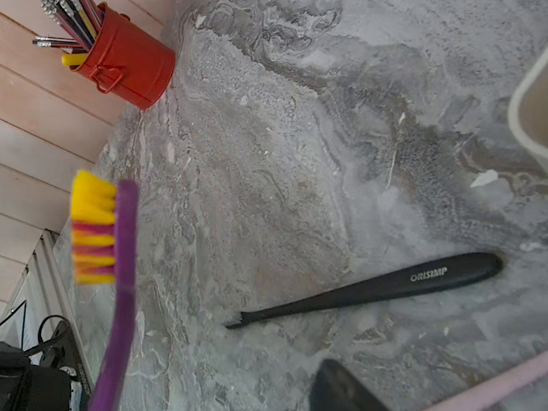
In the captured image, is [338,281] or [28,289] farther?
[28,289]

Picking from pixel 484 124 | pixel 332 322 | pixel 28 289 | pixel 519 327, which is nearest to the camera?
pixel 519 327

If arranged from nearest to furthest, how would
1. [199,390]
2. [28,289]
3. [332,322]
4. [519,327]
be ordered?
1. [519,327]
2. [332,322]
3. [199,390]
4. [28,289]

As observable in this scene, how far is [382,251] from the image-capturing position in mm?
304

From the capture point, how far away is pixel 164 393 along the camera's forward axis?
388mm

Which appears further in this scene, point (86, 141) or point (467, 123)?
point (86, 141)

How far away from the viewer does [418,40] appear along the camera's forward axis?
0.330 meters

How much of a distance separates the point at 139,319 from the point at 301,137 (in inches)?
9.60

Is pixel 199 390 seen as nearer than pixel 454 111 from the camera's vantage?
No

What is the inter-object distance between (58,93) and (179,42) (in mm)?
215

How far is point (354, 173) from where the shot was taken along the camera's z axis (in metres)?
0.332

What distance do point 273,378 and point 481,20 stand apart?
259 millimetres

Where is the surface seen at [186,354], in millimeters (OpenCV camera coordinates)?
(-81, 123, 385)

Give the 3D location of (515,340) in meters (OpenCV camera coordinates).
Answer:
(0.105, 0.056, 0.253)

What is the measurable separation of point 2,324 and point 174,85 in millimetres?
513

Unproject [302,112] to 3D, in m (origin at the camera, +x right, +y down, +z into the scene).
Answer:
(0.020, -0.076, 0.380)

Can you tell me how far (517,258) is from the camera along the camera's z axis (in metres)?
0.262

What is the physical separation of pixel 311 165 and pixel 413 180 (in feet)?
0.254

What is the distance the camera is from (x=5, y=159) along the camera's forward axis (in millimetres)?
577

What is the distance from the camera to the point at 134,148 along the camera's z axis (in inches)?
22.11

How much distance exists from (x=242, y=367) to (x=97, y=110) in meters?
0.474

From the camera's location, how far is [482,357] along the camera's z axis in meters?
0.259

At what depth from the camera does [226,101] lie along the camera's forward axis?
453 mm
